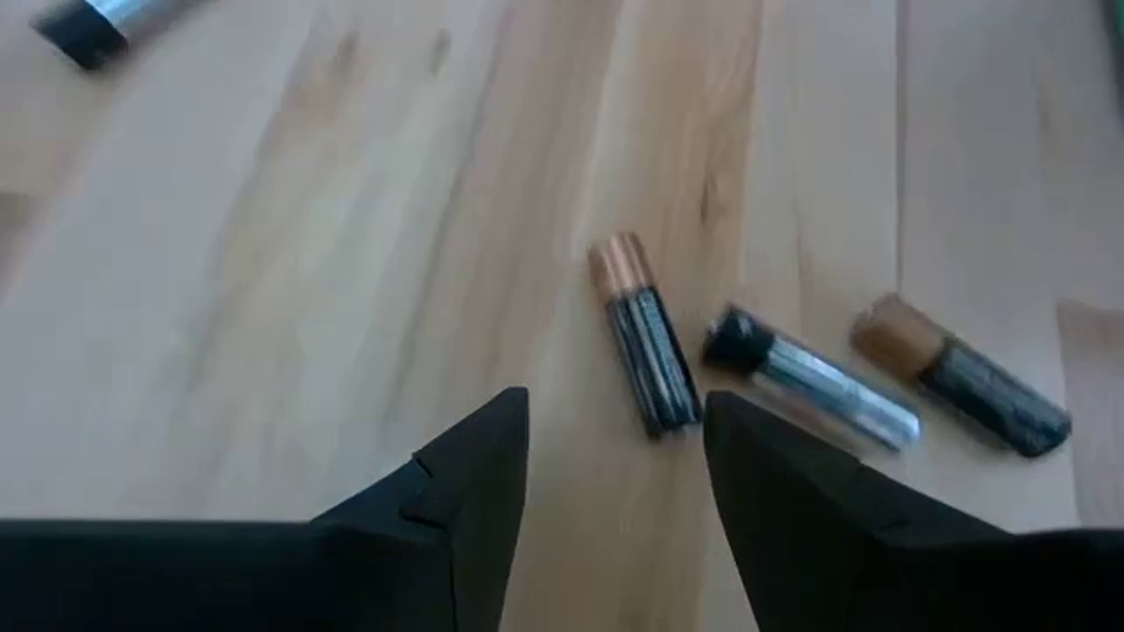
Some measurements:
What's the overall length of the dark battery at pixel (x=654, y=360)? Answer in centimetres. No need to be exact. Tell me briefly. -> That's around 5 centimetres.
